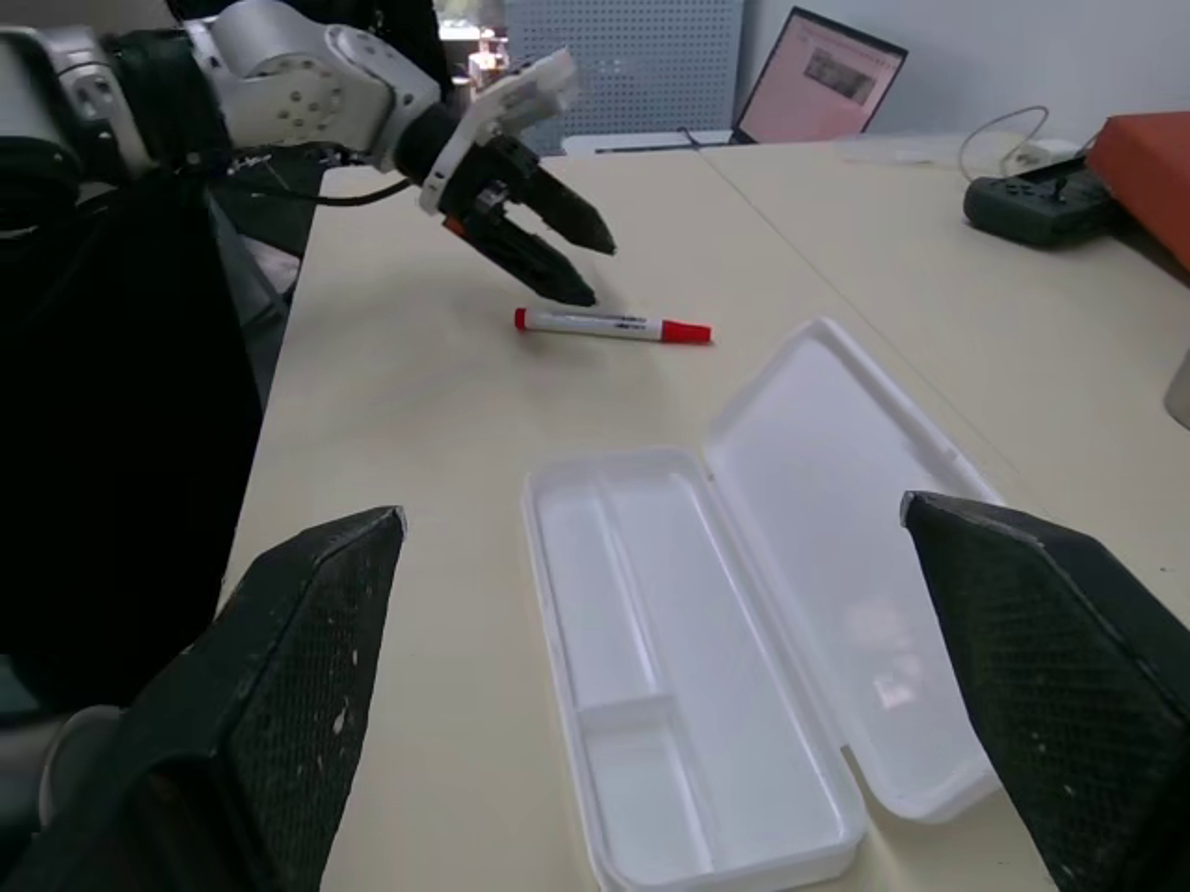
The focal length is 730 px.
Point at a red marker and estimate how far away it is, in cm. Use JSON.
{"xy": [530, 320], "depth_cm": 47.7}
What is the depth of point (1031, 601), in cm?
7.3
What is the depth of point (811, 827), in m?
0.240
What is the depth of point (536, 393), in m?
0.430
